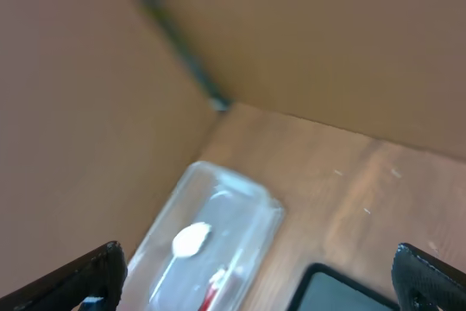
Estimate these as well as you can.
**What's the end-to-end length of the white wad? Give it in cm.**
I make the white wad about 9.1 centimetres.

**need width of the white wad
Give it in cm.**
Looks like 5.5 centimetres.

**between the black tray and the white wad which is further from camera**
The farther one is the white wad.

